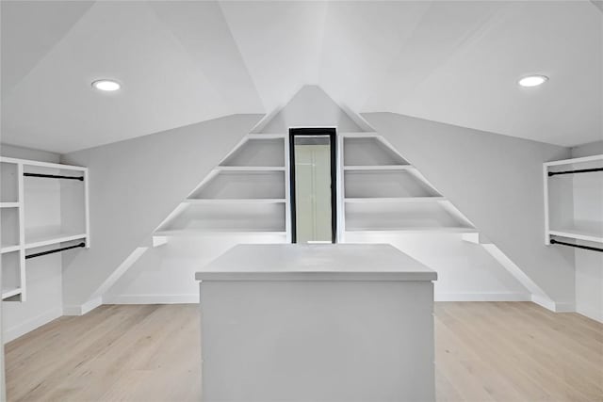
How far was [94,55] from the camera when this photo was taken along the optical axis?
1669 millimetres

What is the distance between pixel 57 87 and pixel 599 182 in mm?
3783

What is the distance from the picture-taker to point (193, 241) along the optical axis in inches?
134

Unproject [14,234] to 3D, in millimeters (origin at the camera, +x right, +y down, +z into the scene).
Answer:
(-1890, 223, 2254)

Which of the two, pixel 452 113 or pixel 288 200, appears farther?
pixel 288 200

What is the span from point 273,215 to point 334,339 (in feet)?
7.32

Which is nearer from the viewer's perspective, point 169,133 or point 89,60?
point 89,60

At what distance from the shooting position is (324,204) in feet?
11.5

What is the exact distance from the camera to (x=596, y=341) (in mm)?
2355

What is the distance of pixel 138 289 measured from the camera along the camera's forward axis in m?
3.38

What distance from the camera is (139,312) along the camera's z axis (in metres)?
3.11

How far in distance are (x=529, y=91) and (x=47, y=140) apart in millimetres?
3361

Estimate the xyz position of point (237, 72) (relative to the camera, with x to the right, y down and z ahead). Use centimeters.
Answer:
(-41, -83, 221)

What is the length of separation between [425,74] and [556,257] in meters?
2.06

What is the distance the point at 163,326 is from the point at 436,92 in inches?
108

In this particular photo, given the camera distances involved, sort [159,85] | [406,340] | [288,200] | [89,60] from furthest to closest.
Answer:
1. [288,200]
2. [159,85]
3. [89,60]
4. [406,340]

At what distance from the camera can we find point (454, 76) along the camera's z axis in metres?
2.13

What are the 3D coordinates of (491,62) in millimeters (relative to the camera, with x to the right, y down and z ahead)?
(1046, -763, 1886)

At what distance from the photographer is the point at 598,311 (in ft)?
9.05

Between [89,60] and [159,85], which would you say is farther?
[159,85]

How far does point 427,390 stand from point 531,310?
2397mm

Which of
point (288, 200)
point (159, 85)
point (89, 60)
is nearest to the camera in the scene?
point (89, 60)

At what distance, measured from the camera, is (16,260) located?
2242 mm
